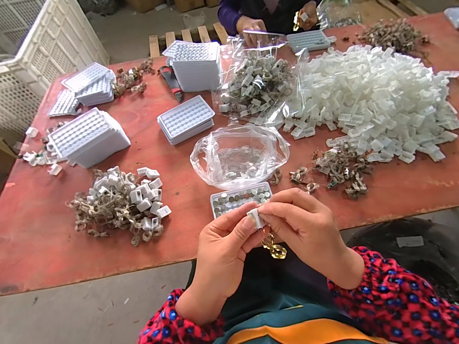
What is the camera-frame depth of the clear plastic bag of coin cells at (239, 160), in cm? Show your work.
Opposite edges: (193, 170), (285, 139)
Actual size parallel to the image plane ≈ 22.6 cm
Size in the image = √((285 − 193)² + (170 − 139)²) = 97 px
Focal length ≈ 200 px
Depth = focal length × actual size ÷ size in the image = 200 × 22.6 ÷ 97 = 46.6 cm
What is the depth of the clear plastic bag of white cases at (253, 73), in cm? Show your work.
Opposite edges: (258, 31), (258, 124)
Actual size parallel to the image plane ≈ 24.9 cm
Size in the image = 124 − 31 = 93 px
Depth = focal length × actual size ÷ size in the image = 200 × 24.9 ÷ 93 = 53.5 cm
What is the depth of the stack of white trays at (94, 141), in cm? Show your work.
Opposite edges: (58, 156), (118, 122)
Actual size parallel to the image plane ≈ 17.9 cm
Size in the image = √((118 − 58)² + (156 − 122)²) = 69 px
Depth = focal length × actual size ÷ size in the image = 200 × 17.9 ÷ 69 = 51.9 cm
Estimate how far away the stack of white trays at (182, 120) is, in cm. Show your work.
Opposite edges: (163, 132), (210, 107)
Actual size parallel to the image plane ≈ 14.7 cm
Size in the image = √((210 − 163)² + (132 − 107)²) = 53 px
Depth = focal length × actual size ÷ size in the image = 200 × 14.7 ÷ 53 = 55.5 cm
